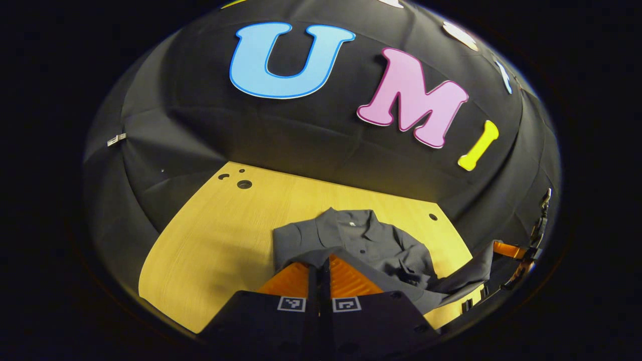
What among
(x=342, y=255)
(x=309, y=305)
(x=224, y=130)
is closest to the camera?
(x=309, y=305)

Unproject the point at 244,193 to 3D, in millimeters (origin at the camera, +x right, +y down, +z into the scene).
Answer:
(-254, 33, 488)

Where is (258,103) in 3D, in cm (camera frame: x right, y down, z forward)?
(-18.3, -26.8, 38.8)

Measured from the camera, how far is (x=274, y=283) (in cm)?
8.7

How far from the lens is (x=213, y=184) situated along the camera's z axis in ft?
1.57

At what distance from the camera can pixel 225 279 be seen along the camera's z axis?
0.778 ft

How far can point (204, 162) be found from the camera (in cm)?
54.7

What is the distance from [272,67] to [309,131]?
0.821 feet

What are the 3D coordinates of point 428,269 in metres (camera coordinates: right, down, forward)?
(0.304, 0.274, 0.318)

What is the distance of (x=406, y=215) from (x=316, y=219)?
14.95 inches

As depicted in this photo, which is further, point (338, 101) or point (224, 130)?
point (224, 130)

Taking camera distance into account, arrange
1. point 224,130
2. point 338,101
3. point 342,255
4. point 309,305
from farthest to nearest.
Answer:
point 224,130 > point 338,101 > point 342,255 > point 309,305

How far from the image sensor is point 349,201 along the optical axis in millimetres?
582

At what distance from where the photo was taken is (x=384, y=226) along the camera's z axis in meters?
0.49

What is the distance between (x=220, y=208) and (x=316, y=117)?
0.41 m

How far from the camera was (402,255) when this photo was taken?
15.23 inches

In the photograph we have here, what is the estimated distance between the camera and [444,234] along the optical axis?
512 millimetres

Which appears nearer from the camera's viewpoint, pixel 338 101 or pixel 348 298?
pixel 348 298

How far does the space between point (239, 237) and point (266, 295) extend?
13.17 inches

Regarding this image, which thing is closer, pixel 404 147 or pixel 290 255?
pixel 290 255

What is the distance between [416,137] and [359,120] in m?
0.21

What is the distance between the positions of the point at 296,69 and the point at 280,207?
1.495 ft

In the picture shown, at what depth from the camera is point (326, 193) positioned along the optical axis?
1.941 ft
